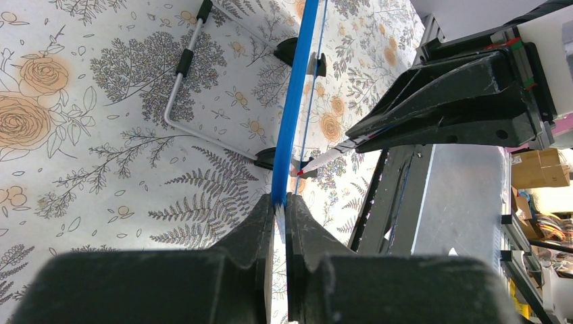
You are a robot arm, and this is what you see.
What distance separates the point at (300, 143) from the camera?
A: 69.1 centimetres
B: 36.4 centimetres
B

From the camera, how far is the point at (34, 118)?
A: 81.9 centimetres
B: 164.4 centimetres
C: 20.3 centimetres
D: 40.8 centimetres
C

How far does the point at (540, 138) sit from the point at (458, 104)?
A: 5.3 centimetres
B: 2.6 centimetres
A

